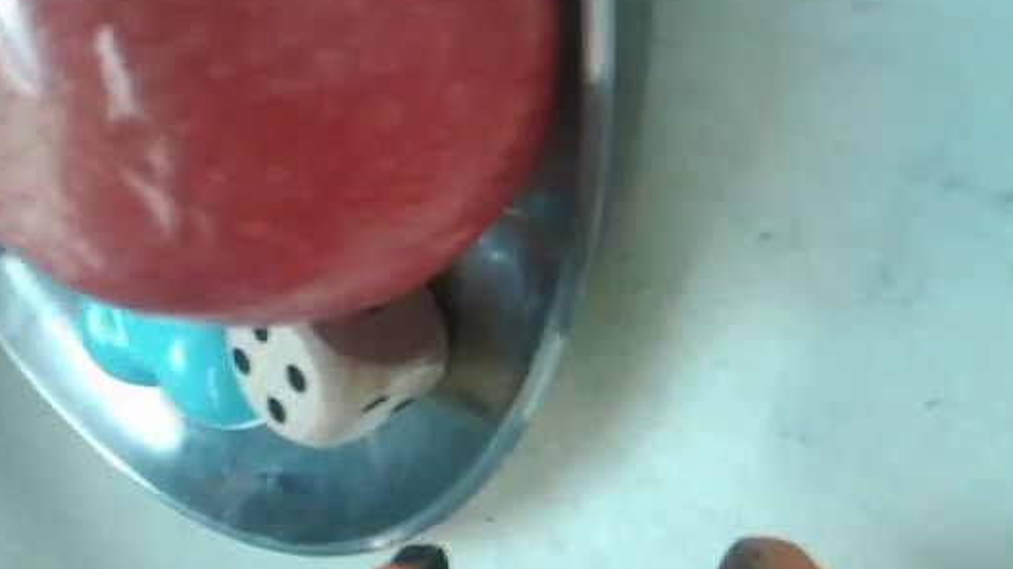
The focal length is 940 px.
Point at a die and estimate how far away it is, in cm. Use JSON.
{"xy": [325, 383], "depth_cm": 16.2}
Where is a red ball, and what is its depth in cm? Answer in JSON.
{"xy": [262, 131], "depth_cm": 9.9}
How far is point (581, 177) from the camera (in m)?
0.135
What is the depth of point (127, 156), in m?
0.097
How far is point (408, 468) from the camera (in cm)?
19.3
